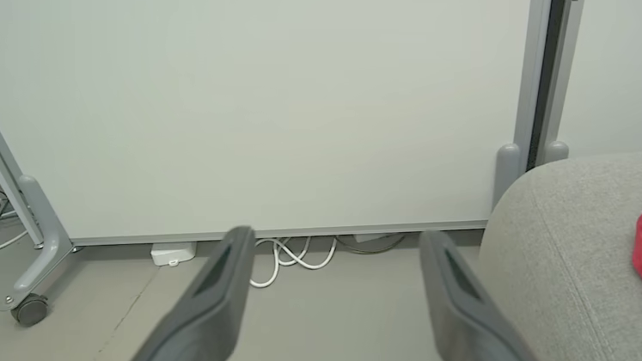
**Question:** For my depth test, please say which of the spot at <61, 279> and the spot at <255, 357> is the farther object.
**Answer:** The spot at <61, 279> sits farther back.

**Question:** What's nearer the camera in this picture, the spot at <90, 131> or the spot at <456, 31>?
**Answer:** Pretty sure it's the spot at <456, 31>.

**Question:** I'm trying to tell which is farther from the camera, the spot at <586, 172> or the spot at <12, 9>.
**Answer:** It would be the spot at <12, 9>.

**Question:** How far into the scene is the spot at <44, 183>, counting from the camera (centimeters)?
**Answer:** The depth is 89.4 cm.

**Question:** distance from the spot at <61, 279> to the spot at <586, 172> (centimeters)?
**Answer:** roughly 104.5 cm

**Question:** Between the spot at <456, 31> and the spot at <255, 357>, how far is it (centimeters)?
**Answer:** It's about 61.9 cm.

